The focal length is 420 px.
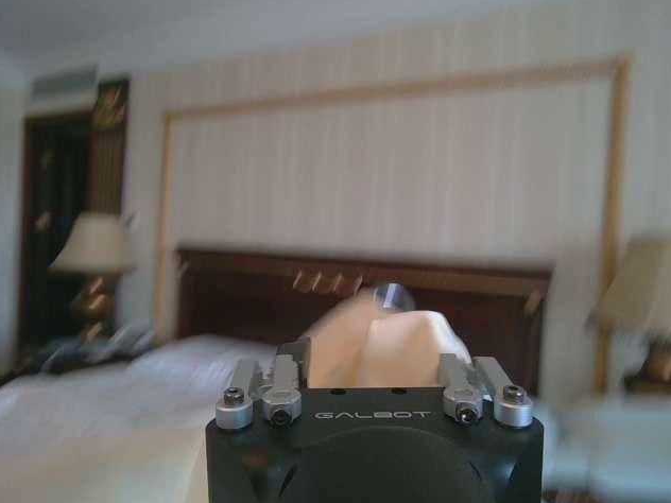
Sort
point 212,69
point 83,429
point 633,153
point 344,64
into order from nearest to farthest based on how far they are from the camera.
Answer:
point 83,429
point 633,153
point 344,64
point 212,69

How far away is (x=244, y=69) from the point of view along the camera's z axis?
7.739 ft

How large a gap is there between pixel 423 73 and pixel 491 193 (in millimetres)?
646

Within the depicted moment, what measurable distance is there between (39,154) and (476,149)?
3.289 m

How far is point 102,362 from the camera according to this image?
2.072m

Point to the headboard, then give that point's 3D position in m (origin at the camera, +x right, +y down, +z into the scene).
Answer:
(346, 288), at (0.054, 0.176, 2.001)

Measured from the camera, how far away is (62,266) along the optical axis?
234.4 cm

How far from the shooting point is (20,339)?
3.205 m

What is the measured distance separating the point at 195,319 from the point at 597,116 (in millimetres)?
2184

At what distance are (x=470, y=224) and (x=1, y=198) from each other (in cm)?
341.0

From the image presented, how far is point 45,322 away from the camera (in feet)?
10.721

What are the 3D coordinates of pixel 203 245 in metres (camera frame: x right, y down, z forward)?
(-0.760, -0.033, 2.411)

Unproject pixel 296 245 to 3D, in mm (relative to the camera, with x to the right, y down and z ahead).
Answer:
(-200, -29, 2174)

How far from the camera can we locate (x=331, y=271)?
6.681 feet

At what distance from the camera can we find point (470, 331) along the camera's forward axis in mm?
1749

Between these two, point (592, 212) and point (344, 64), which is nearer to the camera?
point (592, 212)

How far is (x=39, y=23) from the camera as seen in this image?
2632mm

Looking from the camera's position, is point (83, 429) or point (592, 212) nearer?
point (83, 429)
